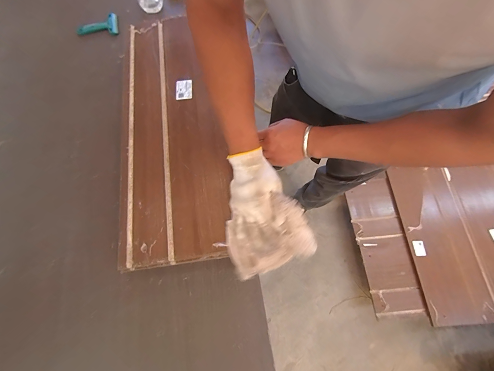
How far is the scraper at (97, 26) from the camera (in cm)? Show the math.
Endpoints: (76, 30), (118, 29)
True size ~ 14.8 cm
Size in the image = sqrt((118 - 76)**2 + (30 - 29)**2) = 42 px
Focal length ~ 240 px
Distance = focal length * true size / size in the image = 240 * 14.8 / 42 = 84.6 cm
